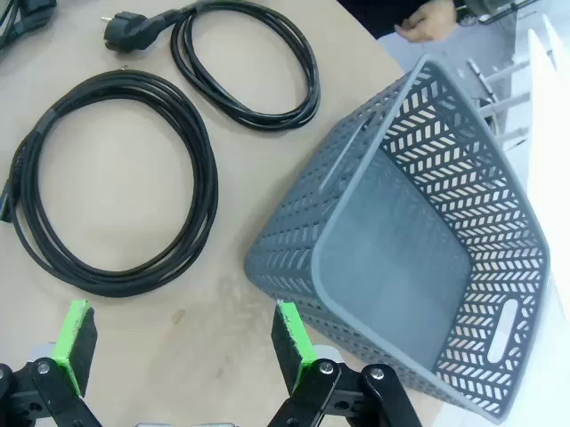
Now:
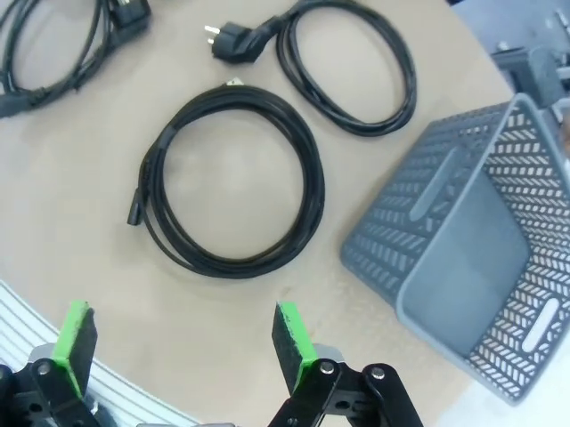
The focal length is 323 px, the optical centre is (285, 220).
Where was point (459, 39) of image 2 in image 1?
[363, 45]
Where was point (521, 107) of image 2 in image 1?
[432, 70]
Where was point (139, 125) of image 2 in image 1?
[23, 115]
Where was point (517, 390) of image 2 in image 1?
[496, 406]
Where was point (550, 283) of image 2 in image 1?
[502, 285]
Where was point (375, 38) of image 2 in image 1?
[274, 39]
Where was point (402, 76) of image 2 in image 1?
[302, 73]
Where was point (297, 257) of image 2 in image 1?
[192, 269]
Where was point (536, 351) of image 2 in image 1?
[507, 359]
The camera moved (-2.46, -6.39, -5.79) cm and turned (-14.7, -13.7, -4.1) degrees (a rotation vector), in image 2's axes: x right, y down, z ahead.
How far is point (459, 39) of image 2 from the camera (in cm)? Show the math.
In image 1: (363, 45)
Lens distortion: too large to triangulate
Depth by eye: about 31.2 cm
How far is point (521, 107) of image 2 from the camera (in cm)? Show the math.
In image 1: (432, 70)
Lens distortion: too large to triangulate
Depth by eye: about 21.7 cm
